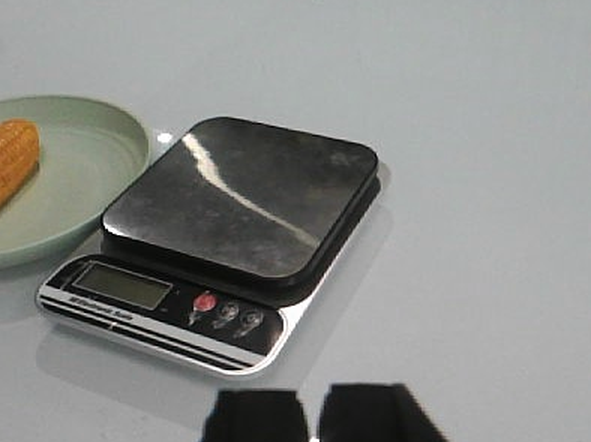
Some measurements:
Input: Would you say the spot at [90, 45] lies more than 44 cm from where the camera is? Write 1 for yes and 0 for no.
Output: 1
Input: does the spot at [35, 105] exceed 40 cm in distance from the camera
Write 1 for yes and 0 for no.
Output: 1
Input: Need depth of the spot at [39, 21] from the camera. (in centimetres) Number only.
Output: 78.5
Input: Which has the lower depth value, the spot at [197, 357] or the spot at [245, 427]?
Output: spot at [245, 427]
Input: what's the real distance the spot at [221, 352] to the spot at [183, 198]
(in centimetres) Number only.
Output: 12.0
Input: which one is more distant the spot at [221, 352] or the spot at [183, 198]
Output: spot at [183, 198]
